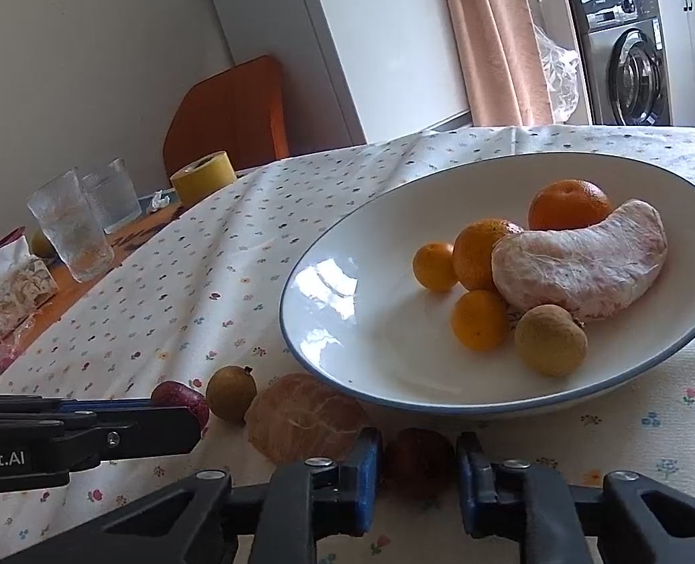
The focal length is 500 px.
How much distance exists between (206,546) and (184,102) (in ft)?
4.822

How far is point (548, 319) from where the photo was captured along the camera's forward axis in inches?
6.73

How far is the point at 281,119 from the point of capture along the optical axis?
1125 mm

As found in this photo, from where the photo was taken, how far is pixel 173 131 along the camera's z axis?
134.5 cm

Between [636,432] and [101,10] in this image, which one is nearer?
[636,432]

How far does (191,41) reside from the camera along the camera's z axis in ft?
4.298

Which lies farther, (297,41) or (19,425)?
(297,41)

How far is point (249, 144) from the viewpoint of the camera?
46.10 inches

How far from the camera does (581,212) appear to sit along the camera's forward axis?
0.215 meters

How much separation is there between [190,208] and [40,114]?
96.1 cm

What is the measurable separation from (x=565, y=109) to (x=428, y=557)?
1.474 m

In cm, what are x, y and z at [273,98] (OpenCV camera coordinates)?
(-18.2, -43.1, 111.8)

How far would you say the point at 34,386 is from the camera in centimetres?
35.4

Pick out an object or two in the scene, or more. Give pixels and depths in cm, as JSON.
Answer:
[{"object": "white plate", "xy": [340, 307], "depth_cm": 24.8}, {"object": "yellow tape roll", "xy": [203, 173], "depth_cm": 59.7}, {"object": "peeled pomelo wedge", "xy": [582, 267], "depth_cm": 18.9}, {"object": "yellow-brown fruit", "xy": [230, 391], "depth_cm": 22.6}, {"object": "orange chair", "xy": [226, 110], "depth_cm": 122.9}]

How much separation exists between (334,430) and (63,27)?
1440mm

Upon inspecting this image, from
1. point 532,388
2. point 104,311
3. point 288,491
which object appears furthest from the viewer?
point 104,311

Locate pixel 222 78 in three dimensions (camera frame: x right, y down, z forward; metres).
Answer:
(-0.358, -0.561, 1.273)

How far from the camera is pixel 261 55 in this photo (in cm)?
122.4
